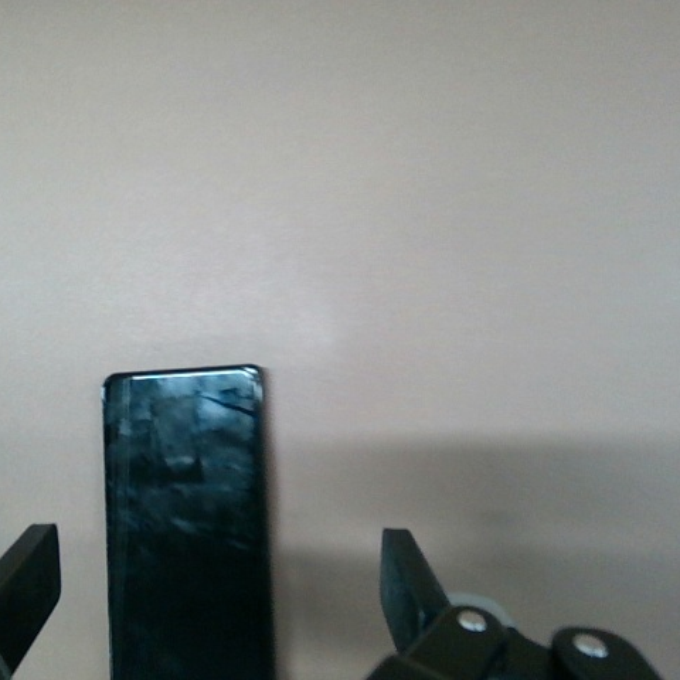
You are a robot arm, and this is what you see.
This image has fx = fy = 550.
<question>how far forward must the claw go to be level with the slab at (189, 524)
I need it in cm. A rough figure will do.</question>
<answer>7</answer>
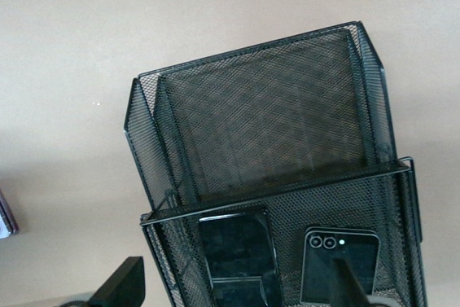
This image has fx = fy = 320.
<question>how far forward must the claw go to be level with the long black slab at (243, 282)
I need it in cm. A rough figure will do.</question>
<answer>15</answer>
